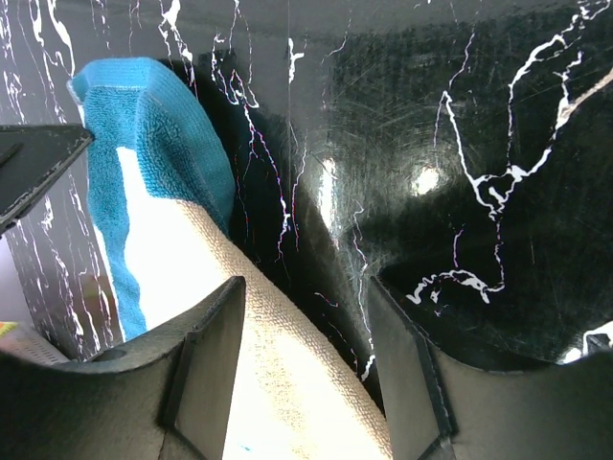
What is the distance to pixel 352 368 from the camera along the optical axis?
17.4 centimetres

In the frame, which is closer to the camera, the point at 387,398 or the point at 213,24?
the point at 387,398

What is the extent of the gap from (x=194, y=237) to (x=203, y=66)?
85mm

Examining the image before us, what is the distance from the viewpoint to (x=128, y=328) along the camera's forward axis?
320mm

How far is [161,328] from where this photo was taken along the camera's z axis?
9.2 centimetres

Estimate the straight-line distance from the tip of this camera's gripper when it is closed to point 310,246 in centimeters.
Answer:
2.4

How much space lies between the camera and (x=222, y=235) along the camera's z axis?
163mm

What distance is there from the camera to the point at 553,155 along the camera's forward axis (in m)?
0.101

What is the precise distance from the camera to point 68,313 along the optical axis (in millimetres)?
470

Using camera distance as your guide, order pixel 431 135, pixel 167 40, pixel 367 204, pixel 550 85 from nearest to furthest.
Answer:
1. pixel 550 85
2. pixel 431 135
3. pixel 367 204
4. pixel 167 40

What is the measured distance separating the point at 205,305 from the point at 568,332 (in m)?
0.108

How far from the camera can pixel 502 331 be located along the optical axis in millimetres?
124

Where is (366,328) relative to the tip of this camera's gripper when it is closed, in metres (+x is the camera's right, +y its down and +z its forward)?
(0.026, 0.021, 0.013)

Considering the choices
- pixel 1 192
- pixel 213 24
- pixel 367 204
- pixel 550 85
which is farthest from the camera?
pixel 1 192

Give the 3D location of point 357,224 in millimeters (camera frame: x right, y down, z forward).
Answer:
(19, -4, 149)

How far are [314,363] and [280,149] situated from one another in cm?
9.4

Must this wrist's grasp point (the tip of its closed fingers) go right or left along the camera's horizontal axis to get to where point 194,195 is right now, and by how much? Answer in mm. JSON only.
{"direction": "left", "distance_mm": 49}

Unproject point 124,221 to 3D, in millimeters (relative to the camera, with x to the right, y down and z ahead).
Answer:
(-134, -9, 269)

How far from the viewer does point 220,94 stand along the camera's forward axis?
0.177 meters

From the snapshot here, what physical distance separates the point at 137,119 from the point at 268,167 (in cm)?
6.1

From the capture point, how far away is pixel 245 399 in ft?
0.600

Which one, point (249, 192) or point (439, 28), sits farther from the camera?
point (249, 192)

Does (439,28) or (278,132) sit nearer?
(439,28)

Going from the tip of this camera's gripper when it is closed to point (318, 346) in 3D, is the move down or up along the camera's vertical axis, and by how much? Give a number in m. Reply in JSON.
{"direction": "down", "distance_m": 0.029}

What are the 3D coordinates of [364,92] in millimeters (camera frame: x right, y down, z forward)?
(19, -49, 131)

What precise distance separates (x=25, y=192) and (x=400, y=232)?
218mm

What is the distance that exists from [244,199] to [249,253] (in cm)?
2.9
